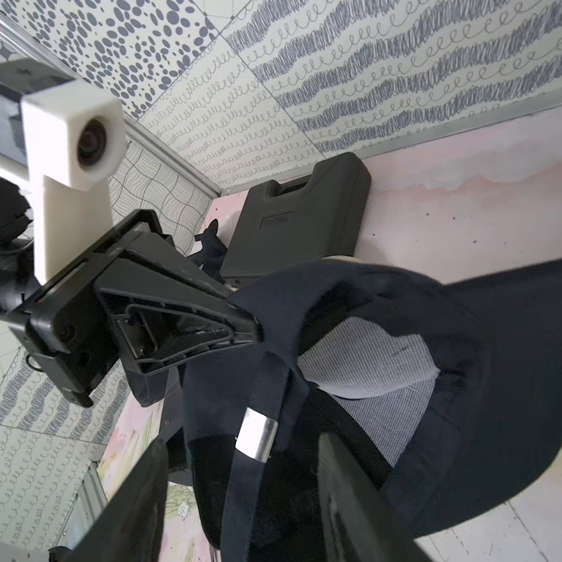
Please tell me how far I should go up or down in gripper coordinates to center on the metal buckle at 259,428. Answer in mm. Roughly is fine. 43mm down
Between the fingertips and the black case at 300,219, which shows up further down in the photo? the fingertips
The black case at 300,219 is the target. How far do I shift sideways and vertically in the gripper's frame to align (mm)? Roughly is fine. 87mm right / 50mm down
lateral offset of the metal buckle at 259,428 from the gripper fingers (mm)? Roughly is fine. 9mm right
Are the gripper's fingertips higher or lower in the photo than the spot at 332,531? higher
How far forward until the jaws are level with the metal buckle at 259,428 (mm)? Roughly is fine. 43mm
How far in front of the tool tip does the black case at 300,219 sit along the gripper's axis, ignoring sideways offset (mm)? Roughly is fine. 384mm
